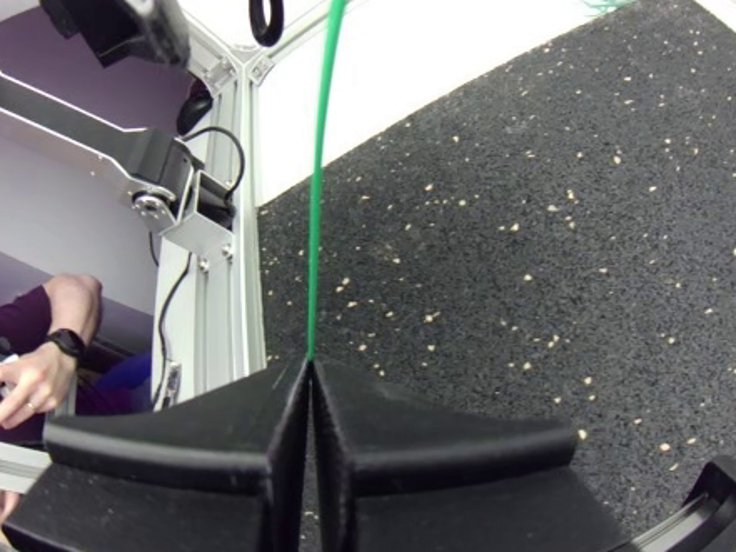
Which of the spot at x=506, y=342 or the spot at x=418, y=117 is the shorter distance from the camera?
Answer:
the spot at x=506, y=342
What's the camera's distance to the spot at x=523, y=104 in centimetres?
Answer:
approximately 29.1 cm
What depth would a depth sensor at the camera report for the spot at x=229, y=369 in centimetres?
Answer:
approximately 32.8 cm
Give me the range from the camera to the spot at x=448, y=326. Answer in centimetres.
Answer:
approximately 26.4 cm
